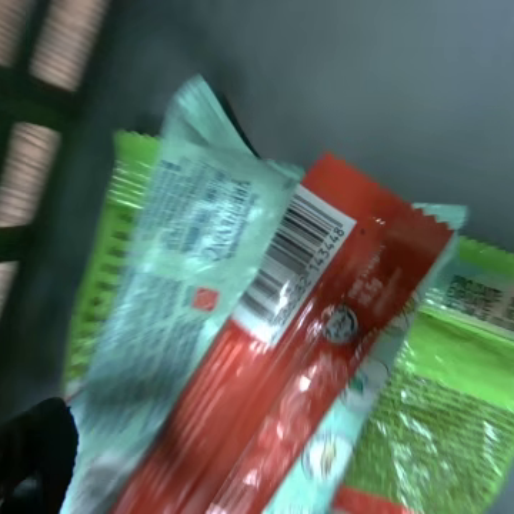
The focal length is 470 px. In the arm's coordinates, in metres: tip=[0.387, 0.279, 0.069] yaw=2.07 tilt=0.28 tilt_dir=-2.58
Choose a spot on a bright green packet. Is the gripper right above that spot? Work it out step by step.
Bright green packet: pixel (501, 330)
Where the gripper would land: (301, 337)
Error right in the image ≈ 0.055 m
Error up in the image ≈ 0.010 m
Image right, in the arm's axes = (cos(yaw), sin(yaw)) = (cos(2.07), sin(2.07)) = (-0.479, 0.878)
Image up, in the arm's axes = (-sin(yaw), cos(yaw)) = (-0.878, -0.479)
Move = error right · image right + error up · image up = 0.055 · (-0.479, 0.878) + 0.010 · (-0.878, -0.479) = (-0.035, 0.043) m
Target = tip + move = (0.387, 0.279) + (-0.035, 0.043) = (0.352, 0.322) m
Length of the move = √((-0.035)² + 0.043²) = 0.055 m
Lined up (within 0.02 m)? 0.055 ≥ 0.02, so no
